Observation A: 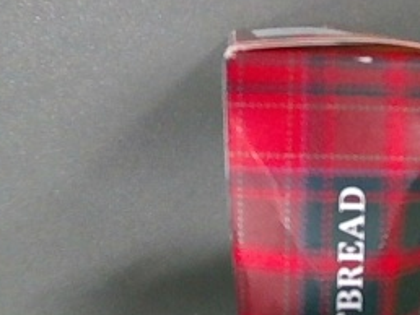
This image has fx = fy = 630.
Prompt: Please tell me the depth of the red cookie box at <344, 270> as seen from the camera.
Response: About 0.106 metres

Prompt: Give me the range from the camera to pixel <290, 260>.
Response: About 0.108 metres

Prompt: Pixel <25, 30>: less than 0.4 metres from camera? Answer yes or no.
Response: Yes

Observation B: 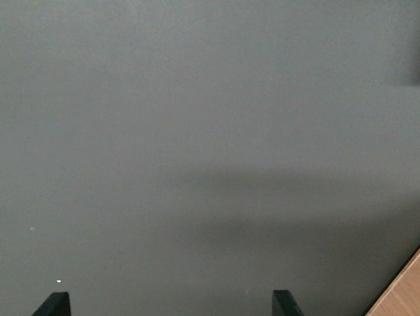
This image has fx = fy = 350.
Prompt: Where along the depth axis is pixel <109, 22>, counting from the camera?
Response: About 0.497 metres

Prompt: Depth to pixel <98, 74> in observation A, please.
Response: About 0.198 metres

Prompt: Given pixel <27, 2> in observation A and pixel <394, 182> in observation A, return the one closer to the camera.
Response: Pixel <394, 182> in observation A

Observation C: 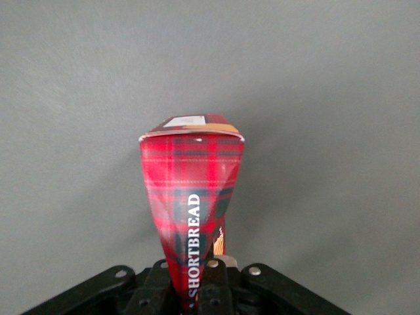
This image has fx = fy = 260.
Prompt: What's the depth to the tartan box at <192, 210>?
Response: About 0.095 metres

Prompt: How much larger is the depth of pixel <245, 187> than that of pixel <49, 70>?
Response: About 0.052 metres

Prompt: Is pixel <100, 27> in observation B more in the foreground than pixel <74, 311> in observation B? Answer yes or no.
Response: Yes

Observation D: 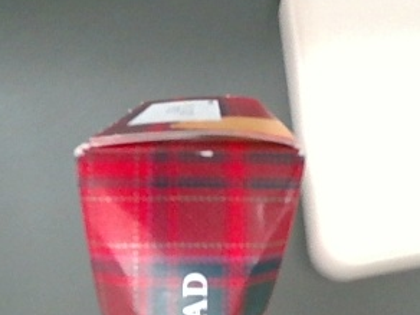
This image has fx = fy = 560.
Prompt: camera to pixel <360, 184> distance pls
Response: About 0.486 metres

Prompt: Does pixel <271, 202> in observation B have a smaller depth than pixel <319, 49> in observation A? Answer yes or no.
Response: No

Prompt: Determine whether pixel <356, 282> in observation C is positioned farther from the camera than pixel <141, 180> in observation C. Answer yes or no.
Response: Yes

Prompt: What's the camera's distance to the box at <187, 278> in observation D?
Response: About 0.089 metres

